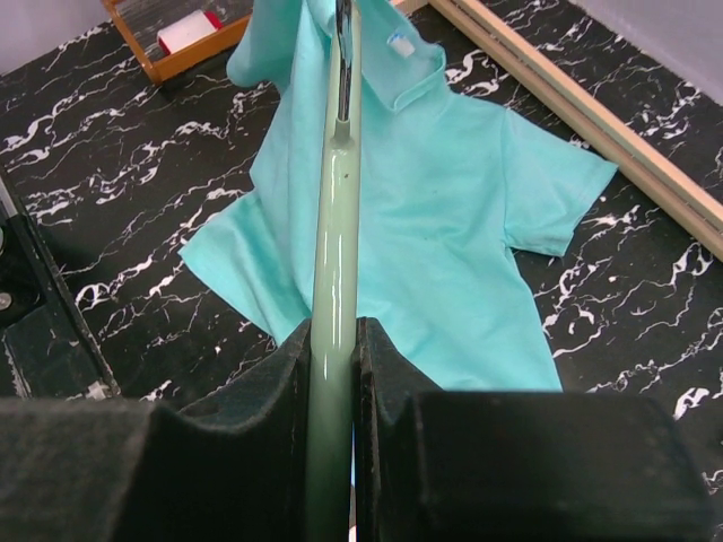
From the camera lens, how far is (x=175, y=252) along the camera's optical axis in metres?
0.474

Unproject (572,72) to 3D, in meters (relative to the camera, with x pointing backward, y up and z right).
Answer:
(-0.530, 0.244, 0.253)

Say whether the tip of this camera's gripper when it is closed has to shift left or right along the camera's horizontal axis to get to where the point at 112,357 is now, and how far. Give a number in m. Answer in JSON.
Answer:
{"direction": "left", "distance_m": 0.238}

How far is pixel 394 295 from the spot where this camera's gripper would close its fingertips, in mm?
269

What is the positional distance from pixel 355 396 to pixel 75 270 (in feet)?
1.560

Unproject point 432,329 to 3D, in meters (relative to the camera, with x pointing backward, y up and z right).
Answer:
(-0.402, -0.049, 0.063)

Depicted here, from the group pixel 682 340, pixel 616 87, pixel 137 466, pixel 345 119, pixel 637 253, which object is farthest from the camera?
pixel 616 87

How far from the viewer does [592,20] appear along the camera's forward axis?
1.835 feet

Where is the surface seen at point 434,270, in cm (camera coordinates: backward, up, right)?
(-43.9, 0.5, 7.1)

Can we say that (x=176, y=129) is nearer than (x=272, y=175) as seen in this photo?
No

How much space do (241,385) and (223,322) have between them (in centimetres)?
37.2

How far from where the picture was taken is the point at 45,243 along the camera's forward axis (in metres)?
0.490

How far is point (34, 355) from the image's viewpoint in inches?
17.48

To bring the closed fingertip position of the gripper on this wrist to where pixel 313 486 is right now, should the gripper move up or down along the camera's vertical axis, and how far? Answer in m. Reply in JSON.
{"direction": "down", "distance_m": 0.031}

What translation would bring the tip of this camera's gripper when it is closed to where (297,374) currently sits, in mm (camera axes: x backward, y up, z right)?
(53, -5, -6)

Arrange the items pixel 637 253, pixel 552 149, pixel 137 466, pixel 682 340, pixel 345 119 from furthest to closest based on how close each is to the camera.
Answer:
pixel 552 149
pixel 637 253
pixel 682 340
pixel 345 119
pixel 137 466

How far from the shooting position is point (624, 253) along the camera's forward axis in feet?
1.442

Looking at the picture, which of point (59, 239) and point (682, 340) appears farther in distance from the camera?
point (59, 239)

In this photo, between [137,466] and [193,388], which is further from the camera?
[193,388]

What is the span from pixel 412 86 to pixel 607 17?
0.959ft

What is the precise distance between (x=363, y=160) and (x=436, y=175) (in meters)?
0.082

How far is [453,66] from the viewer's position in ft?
1.787

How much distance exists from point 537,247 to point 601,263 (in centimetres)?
6.8

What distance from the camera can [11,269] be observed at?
1.563ft

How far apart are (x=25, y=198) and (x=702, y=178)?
757 millimetres

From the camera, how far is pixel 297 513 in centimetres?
8.6

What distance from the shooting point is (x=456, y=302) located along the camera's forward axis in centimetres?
42.4
